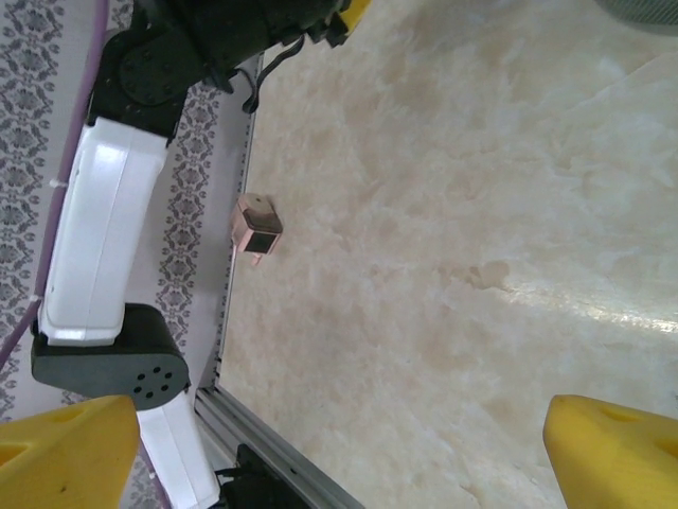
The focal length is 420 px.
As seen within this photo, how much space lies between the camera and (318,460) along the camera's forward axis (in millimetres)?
534

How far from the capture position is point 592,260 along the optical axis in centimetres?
31.0

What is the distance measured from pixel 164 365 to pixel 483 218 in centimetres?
31.8

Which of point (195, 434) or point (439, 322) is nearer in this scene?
point (439, 322)

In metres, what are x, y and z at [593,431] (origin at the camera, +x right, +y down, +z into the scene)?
(0.048, 0.033, 0.078)

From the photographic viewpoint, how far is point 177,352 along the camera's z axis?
383 millimetres

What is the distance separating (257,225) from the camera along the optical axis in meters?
0.635

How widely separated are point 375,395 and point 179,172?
56.6 cm

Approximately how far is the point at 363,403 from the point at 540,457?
20.3cm

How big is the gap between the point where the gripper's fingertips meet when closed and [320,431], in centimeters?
48.1

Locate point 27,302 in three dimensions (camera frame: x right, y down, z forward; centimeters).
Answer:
(-50.2, 7.0, 66.2)

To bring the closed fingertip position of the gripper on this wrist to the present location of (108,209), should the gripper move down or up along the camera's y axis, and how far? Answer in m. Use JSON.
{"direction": "up", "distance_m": 0.072}

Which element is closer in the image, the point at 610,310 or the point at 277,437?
the point at 610,310

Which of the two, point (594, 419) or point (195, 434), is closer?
point (594, 419)

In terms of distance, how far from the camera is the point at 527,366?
0.340m

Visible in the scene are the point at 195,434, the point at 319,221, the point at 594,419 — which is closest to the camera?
the point at 594,419

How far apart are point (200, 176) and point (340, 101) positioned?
373 millimetres

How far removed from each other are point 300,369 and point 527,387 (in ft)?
1.063

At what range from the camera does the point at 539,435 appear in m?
0.327

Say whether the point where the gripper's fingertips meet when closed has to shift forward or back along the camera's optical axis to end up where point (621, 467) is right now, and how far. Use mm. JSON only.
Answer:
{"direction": "back", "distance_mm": 22}

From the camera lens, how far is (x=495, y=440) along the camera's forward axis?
0.355m

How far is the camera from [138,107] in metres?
0.288

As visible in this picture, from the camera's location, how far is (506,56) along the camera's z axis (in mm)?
381

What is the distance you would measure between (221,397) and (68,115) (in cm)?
54.9

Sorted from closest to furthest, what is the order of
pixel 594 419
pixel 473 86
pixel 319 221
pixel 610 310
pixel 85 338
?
pixel 594 419
pixel 610 310
pixel 85 338
pixel 473 86
pixel 319 221

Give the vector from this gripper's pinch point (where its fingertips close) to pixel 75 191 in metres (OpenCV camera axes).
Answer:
(-0.188, -0.083, 0.201)

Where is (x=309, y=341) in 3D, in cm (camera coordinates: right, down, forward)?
(-4.0, 11.4, 57.3)
